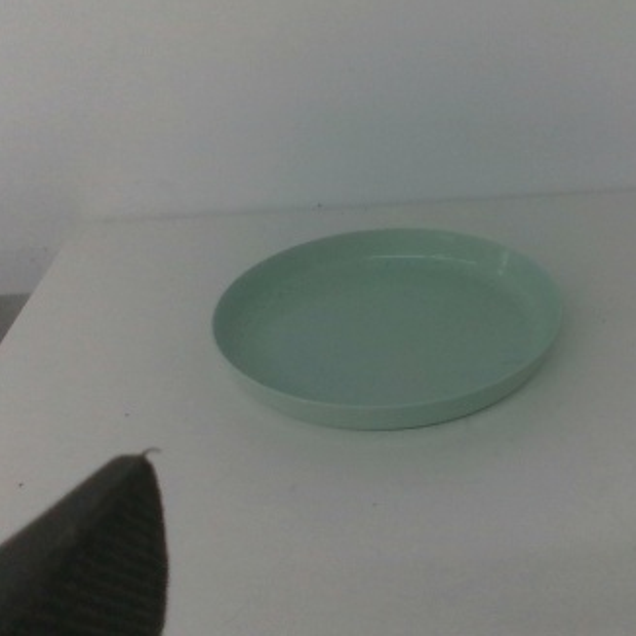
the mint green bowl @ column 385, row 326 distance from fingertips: 36.3 cm
